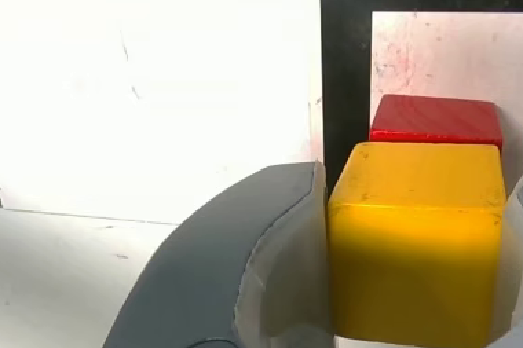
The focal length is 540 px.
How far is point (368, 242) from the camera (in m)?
0.118
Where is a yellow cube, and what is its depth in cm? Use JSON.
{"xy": [416, 209], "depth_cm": 11.5}
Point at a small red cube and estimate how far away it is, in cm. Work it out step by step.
Location: (403, 117)
Opposite edges: (375, 117), (499, 125)
Size in the image = sqrt((499 - 375)**2 + (125 - 117)**2) = 124 px
True size ~ 3.9 cm
Distance from the camera = focal length * true size / size in the image = 540 * 3.9 / 124 = 17.0 cm
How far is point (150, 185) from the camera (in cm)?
23.8
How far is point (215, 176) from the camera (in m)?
0.229
